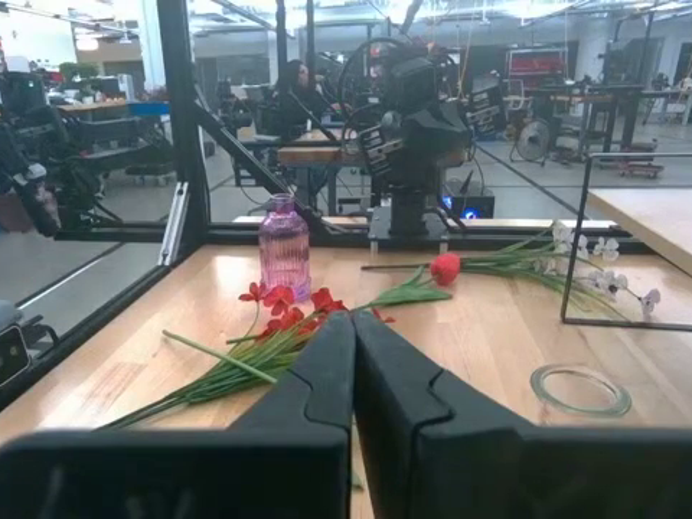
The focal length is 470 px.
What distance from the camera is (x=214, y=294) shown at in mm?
597

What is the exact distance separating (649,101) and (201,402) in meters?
5.055

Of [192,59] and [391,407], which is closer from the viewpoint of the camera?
[391,407]

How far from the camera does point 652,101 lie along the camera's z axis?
4310mm

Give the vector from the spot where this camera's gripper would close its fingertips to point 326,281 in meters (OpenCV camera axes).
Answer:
(-0.029, 0.013, 0.528)

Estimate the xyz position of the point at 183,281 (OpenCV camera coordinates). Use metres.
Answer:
(-0.228, 0.031, 0.639)

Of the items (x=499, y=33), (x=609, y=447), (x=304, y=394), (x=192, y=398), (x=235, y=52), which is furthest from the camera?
(x=499, y=33)

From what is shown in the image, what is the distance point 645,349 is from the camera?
475mm

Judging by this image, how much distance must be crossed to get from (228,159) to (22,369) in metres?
0.530

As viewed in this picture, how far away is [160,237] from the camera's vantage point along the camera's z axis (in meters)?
0.795

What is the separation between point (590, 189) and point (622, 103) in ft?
15.215

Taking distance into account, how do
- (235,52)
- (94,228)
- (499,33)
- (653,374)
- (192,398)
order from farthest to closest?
1. (499,33)
2. (235,52)
3. (94,228)
4. (653,374)
5. (192,398)

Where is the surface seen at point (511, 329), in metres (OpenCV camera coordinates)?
(0.175, 0.075, 0.514)

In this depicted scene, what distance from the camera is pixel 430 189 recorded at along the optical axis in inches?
28.34

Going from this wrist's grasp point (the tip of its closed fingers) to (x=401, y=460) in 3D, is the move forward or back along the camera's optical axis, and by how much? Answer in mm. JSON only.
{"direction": "back", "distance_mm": 41}

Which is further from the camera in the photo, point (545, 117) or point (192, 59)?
point (545, 117)

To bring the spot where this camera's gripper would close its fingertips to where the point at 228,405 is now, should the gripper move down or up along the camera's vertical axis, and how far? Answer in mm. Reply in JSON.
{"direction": "down", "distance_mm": 105}

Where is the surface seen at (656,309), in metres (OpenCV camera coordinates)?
(0.352, 0.057, 0.558)

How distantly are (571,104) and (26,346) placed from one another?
4822 mm

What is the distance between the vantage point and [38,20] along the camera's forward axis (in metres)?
3.965

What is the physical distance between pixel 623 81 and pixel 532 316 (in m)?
4.682

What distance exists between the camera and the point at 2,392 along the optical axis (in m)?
0.381

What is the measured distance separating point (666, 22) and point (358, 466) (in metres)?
5.137

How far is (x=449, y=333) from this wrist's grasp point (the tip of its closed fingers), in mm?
416

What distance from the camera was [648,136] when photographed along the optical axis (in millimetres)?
4353

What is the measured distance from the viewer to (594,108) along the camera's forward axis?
434.6cm

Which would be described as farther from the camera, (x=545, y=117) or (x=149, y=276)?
(x=545, y=117)
